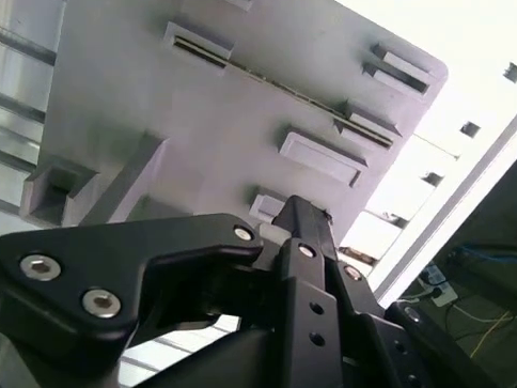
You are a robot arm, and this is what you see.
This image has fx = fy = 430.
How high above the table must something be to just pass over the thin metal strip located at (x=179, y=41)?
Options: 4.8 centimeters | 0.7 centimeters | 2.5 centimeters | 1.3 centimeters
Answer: 2.5 centimeters
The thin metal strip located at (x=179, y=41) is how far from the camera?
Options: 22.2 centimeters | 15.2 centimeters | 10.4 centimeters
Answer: 22.2 centimeters
